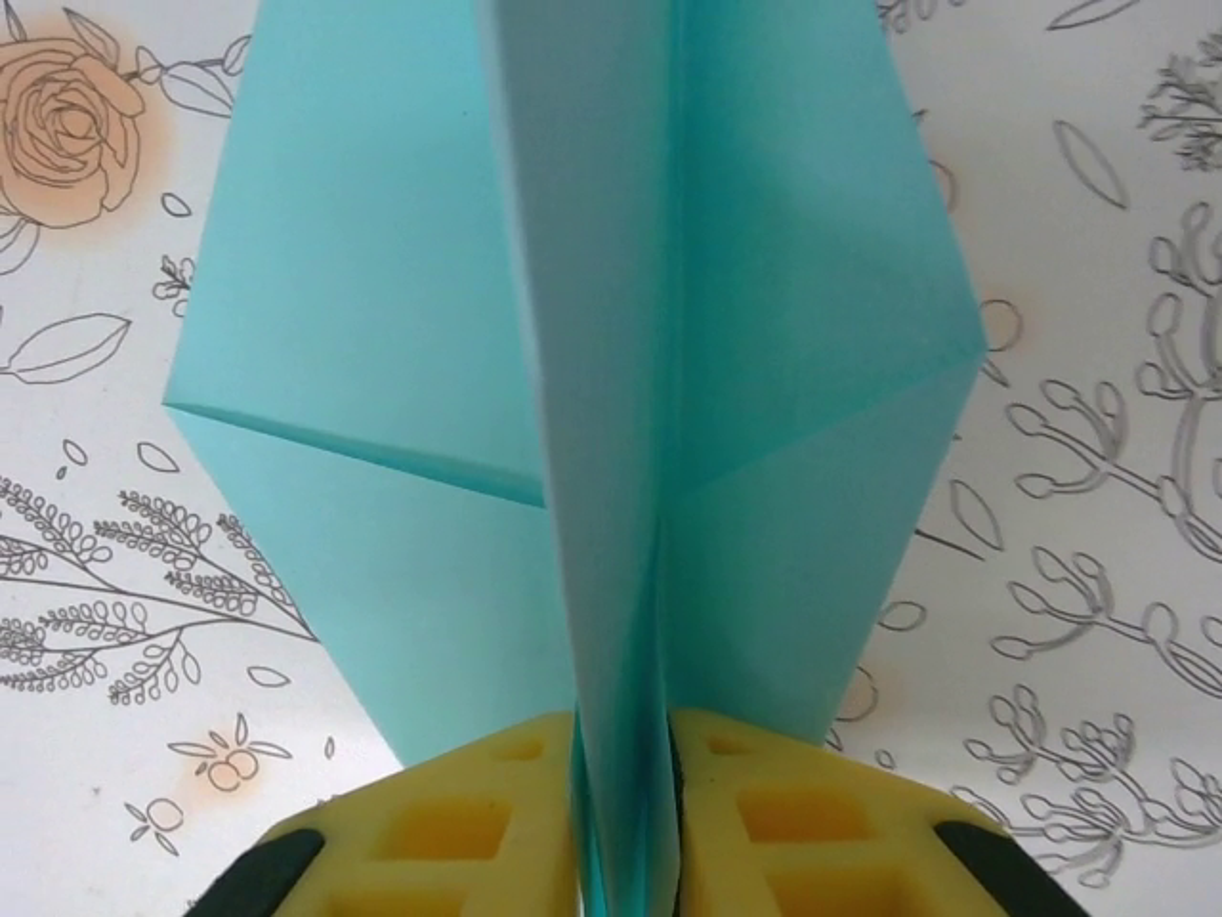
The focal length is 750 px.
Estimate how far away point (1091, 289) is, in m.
0.097
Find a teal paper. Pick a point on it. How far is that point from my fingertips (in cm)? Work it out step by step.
Where the fingertips would meet: pixel (626, 742), depth ~ 9.3 cm
Teal paper: pixel (663, 478), depth ~ 9.8 cm
Ahead = object depth - fingertip depth = 9.8 - 9.3 = 0.5 cm
Right of the fingertips ~ 0.5 cm
Down from the fingertips ~ -3.3 cm
Straight-line distance = sqrt(ahead**2 + right**2 + down**2) = sqrt(0.5**2 + 0.5**2 + (-3.3)**2) = 3.4 cm
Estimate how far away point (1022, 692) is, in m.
0.105
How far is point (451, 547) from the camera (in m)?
0.103
